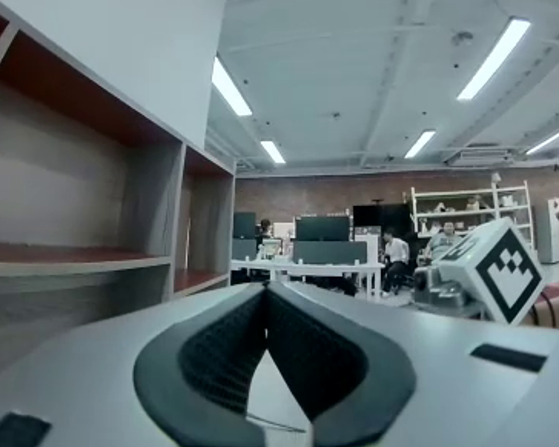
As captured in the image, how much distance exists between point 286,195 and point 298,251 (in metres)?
2.54

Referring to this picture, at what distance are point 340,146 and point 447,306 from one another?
4.54 m

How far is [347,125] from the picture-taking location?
3.52 m

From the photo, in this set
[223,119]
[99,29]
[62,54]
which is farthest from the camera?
[223,119]

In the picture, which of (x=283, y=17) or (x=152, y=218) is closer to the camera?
(x=152, y=218)

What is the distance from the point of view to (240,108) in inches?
90.64

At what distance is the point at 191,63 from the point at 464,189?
562.8 cm

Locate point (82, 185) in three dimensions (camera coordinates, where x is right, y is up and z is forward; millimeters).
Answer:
(-325, 49, 305)

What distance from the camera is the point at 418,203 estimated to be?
4463 mm

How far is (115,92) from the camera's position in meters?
0.22

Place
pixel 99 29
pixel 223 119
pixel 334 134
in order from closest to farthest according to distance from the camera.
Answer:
pixel 99 29
pixel 223 119
pixel 334 134

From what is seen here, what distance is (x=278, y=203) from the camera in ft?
16.33

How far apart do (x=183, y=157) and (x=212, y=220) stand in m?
0.27

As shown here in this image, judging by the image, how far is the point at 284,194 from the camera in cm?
496.4

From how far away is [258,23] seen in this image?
153.8cm

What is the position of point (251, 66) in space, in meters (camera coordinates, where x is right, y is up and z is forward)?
(-0.299, 1.696, 2.132)

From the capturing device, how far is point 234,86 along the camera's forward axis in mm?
1895

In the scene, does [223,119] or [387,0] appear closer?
[387,0]

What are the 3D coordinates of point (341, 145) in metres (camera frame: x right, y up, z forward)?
(1.234, 1.493, 4.256)

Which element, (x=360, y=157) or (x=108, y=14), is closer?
(x=108, y=14)

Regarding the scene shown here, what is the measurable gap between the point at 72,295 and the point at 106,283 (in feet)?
0.21

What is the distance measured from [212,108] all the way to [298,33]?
176.5cm

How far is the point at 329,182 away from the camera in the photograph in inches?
189.94
